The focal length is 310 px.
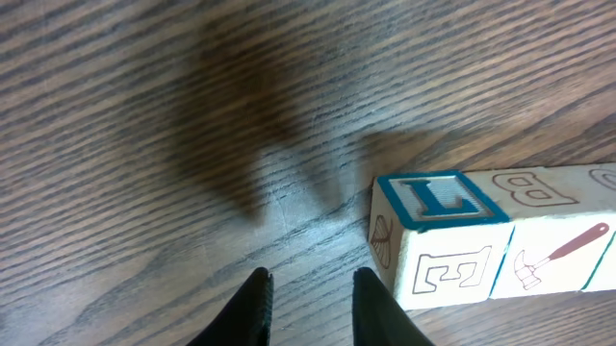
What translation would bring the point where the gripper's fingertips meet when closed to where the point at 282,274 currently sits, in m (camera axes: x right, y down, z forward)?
(-0.009, 0.005, 0.025)

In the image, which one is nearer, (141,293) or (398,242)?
(398,242)

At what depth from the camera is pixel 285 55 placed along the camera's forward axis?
3.29 inches

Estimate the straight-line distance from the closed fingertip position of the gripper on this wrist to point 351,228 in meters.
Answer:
0.028

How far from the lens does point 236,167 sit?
0.097m

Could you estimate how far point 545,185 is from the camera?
96mm

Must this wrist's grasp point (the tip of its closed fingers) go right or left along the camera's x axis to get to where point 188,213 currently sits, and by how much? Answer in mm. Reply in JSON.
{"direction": "left", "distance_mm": 39}

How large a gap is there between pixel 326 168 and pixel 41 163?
85mm

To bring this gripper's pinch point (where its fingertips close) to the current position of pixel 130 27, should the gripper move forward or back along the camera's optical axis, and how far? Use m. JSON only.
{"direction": "back", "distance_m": 0.018}

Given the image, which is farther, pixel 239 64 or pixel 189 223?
pixel 189 223

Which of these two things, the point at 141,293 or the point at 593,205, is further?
the point at 141,293

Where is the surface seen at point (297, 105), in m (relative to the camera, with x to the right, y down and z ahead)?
(-0.003, -0.020, 0.090)

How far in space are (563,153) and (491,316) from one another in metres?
0.085

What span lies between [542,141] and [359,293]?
0.081 m

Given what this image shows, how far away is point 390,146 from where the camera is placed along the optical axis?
99 mm

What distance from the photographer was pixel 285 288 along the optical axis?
0.124 metres

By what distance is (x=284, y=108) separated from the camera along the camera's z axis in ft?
0.296

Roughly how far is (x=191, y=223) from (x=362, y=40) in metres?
0.079

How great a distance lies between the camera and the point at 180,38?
0.079 m

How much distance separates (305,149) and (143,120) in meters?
0.047

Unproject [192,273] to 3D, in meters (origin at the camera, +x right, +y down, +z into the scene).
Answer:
(-0.043, 0.037, 0.116)

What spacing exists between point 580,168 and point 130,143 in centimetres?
14.6

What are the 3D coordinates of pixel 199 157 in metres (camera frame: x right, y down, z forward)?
(-0.033, -0.005, 0.095)

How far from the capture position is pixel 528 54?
8.9 centimetres

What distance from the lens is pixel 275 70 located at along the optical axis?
85 mm
